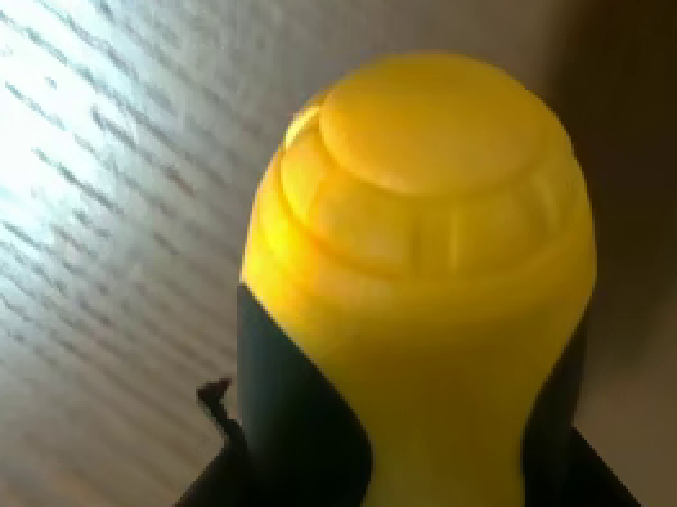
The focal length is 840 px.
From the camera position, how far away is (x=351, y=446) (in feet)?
0.237

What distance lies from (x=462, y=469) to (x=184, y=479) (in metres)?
0.112

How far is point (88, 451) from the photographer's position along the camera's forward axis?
0.569ft

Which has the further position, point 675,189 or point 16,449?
point 16,449

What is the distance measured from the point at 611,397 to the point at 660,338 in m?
0.015

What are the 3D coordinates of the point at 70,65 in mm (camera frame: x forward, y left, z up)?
(130, 41, 29)

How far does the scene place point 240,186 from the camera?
13.8 cm

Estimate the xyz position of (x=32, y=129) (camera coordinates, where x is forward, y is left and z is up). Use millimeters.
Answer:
(137, 49, 20)

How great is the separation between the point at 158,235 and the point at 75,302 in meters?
0.022

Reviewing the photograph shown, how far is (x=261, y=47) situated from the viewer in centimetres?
12.5

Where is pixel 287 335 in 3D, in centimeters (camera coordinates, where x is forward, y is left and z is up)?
(7.0, 0.4, -0.7)

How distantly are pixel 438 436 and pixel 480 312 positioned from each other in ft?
0.039

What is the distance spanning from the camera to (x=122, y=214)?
0.143m

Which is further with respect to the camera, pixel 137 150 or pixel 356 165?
pixel 137 150

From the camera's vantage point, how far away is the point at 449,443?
0.071 metres

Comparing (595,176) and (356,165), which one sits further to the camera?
(595,176)

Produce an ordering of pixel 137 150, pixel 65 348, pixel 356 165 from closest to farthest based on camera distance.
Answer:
pixel 356 165 → pixel 137 150 → pixel 65 348

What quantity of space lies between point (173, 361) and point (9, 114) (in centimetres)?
5.3

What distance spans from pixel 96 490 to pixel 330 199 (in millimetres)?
133

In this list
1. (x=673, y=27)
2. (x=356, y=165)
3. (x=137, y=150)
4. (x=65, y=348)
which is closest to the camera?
(x=356, y=165)

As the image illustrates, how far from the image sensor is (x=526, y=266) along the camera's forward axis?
65 millimetres

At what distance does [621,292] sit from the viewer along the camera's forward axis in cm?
13.9

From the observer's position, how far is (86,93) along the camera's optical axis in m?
0.133
